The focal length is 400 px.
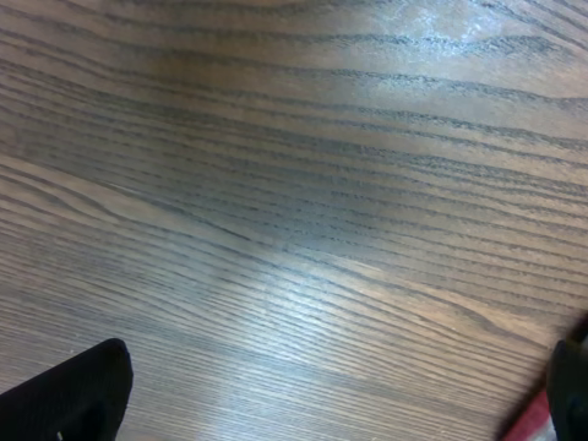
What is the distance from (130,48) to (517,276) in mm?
202

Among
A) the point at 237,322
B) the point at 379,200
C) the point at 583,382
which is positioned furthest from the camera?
the point at 237,322

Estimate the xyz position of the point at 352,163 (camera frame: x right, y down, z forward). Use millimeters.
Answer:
(26, -25, 172)

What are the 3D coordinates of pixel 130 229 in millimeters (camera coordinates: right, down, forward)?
(-76, 4, 194)

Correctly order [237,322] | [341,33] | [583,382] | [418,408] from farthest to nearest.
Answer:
[418,408] → [237,322] → [341,33] → [583,382]

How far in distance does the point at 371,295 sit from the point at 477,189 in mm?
74

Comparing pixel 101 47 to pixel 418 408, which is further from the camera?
pixel 418 408

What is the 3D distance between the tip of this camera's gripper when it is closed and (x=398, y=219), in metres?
0.102

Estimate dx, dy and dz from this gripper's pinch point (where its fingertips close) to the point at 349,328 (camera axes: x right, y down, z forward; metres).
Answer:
(0.022, 0.024, 0.117)

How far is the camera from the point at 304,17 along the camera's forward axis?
15.0cm

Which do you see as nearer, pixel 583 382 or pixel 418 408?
pixel 583 382

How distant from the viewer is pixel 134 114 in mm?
170

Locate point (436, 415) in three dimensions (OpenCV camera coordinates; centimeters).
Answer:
(8.8, 12.1, 23.7)

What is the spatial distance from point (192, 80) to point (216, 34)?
0.065 feet

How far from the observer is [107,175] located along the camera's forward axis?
18.3cm

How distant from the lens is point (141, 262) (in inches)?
7.94

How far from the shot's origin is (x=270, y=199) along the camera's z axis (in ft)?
0.598

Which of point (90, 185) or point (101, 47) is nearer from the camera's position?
point (101, 47)

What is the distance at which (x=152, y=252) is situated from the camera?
0.652ft

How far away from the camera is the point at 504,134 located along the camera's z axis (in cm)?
16.1

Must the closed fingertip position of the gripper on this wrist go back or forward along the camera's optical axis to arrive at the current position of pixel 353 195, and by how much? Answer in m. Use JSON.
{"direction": "forward", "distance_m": 0.084}

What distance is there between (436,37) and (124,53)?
0.397ft

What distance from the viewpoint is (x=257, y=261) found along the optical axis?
197 mm

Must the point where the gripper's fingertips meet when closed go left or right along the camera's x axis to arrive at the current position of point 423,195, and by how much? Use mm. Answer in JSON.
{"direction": "right", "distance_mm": 50}

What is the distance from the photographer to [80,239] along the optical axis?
0.199m

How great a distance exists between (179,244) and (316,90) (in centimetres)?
9.7

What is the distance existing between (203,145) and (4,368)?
182 millimetres
